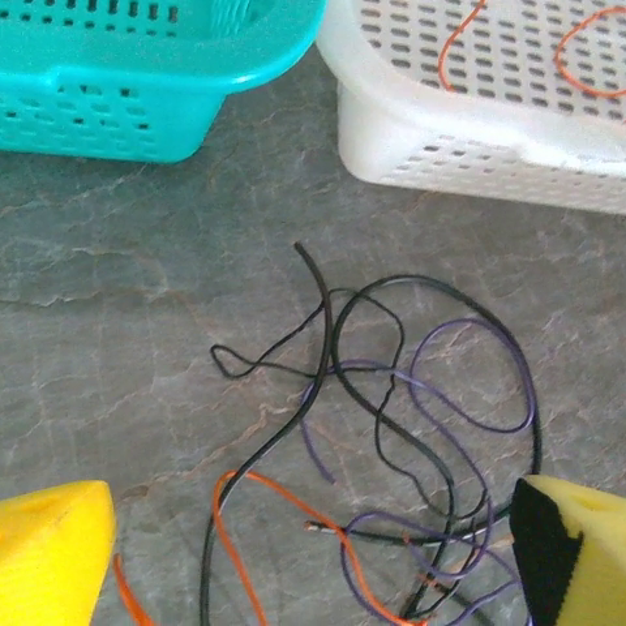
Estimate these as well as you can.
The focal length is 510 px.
How much distance separates the camera from the teal basket at <106, 78>?
0.116 meters
Tell me whether the jaws would still fall short of the white basket at <521, 136> once pushed 0.1 meters along their axis. Write 1 for yes and 0 for no.
0
With respect to the gripper, is the teal basket at <106, 78> located on the left or on the right?
left
Using the camera on my hand, how far up or down is the teal basket at <106, 78> from where I point?
up 0.070 meters
Does the end effector need a leftward or rightward shift to align with the white basket at <521, 136>?
right
